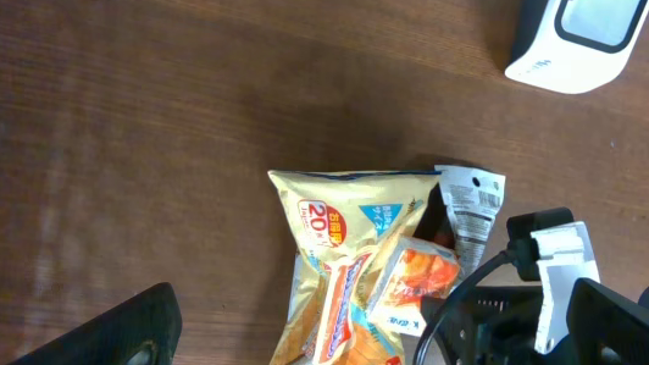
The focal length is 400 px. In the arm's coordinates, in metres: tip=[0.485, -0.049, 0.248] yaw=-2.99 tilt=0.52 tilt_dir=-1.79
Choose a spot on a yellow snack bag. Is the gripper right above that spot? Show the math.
Yellow snack bag: at (355, 210)
Where the gripper would land: (320, 218)
Offset right in the image ≈ 0.026 m
Offset up in the image ≈ 0.004 m
Image right, in the arm's axes = (cos(yaw), sin(yaw)) = (cos(-2.99), sin(-2.99)) = (-0.989, -0.151)
Image up, in the arm's axes = (-sin(yaw), cos(yaw)) = (0.151, -0.989)
Move = offset right × image right + offset up × image up = 0.026 × (-0.989, -0.151) + 0.004 × (0.151, -0.989) = (-0.025, -0.008) m
Target = tip + move = (0.485, -0.049) + (-0.025, -0.008) = (0.460, -0.057) m
Distance to move = √((-0.025)² + (-0.008)²) = 0.026 m
Lined up (within 0.02 m)? 0.026 ≥ 0.02, so no
